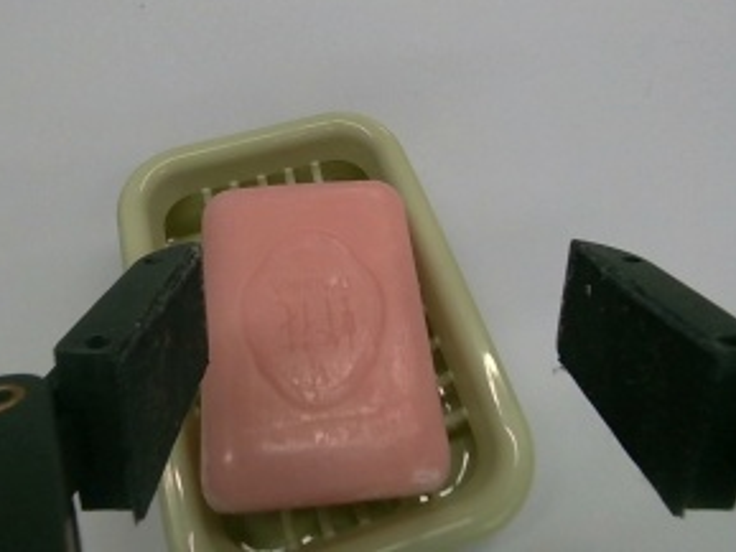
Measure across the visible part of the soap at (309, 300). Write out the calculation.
Actual span ≈ 7.4 cm
Edge pixels: (298, 183), (329, 504)
Span in the image = √((329 − 298)² + (504 − 183)²) = 322 px
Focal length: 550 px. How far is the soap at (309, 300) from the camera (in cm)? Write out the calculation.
Distance = focal length × actual span ÷ span in the image = 550 × 7.4 ÷ 322 = 12.6 cm
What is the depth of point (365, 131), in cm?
16.5
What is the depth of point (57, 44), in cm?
22.4
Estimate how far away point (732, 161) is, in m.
0.20
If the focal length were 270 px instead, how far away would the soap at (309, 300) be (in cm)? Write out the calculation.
Distance = focal length × actual span ÷ span in the image = 270 × 7.4 ÷ 322 = 6.2 cm
